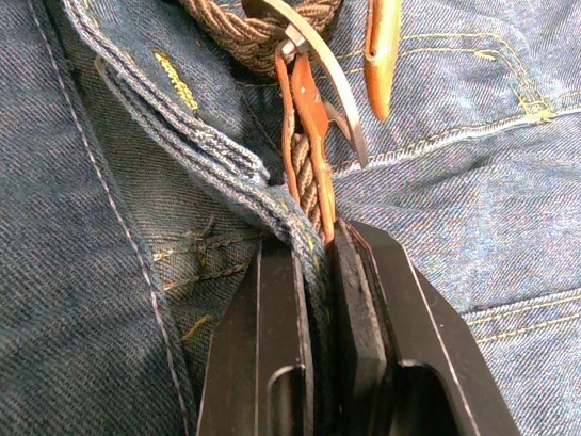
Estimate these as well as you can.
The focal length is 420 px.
**Check which of the point at 469,42 and the point at 496,421 is farther from the camera.**
The point at 469,42.

**camera distance: the point at 117,308 less than the point at 249,51? Reply YES or NO.**
YES.

**Depth estimate for the point at 161,98, please.**
0.084 m.

**How far is the point at 352,160 from where the picture was taken?**
0.123 m.

**Depth to the point at 253,41, please.**
0.107 m.

